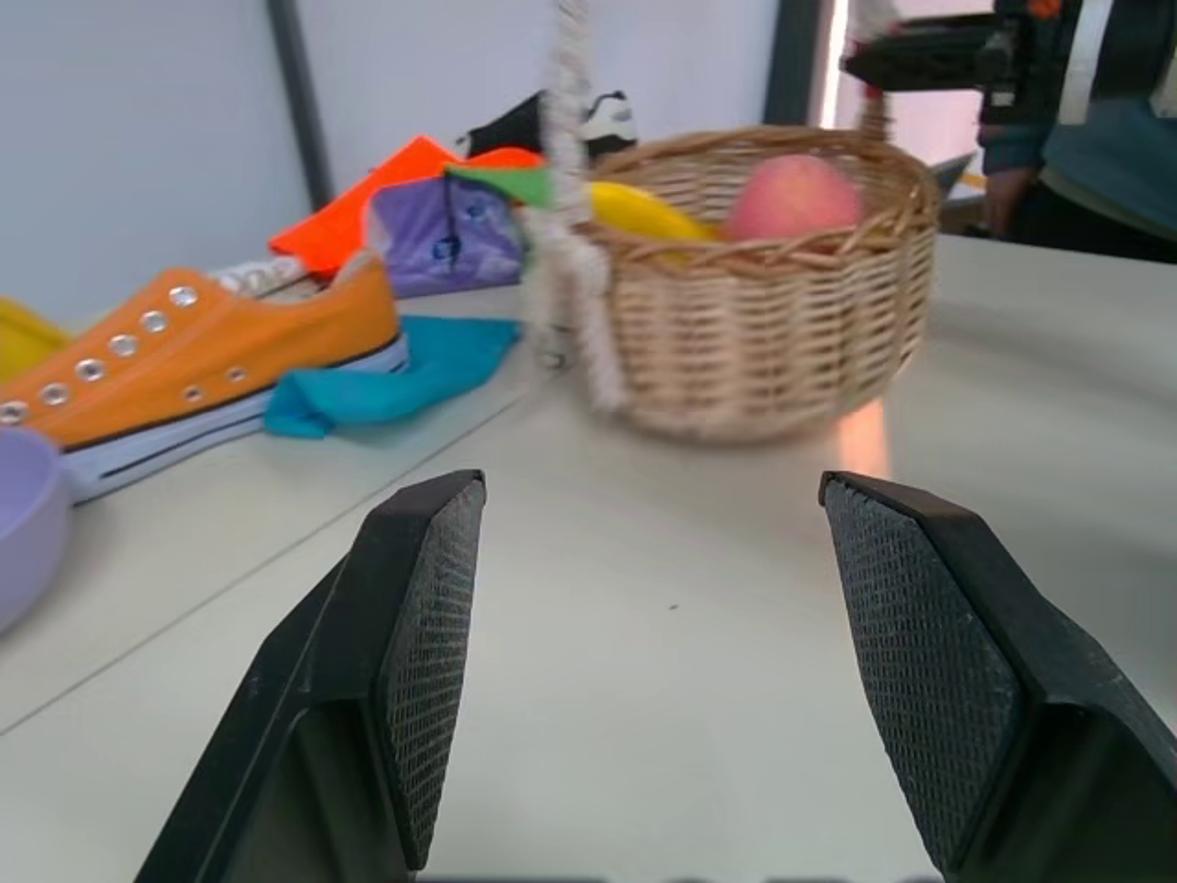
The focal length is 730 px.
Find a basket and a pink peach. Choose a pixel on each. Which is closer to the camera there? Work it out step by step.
Basket: at (708, 341), depth ≈ 31.4 cm
Pink peach: at (795, 194), depth ≈ 34.7 cm
Compare the depths: 31.4 < 34.7
Answer: basket
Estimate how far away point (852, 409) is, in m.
0.353
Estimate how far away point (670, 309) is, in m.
0.310
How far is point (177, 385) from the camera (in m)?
0.372
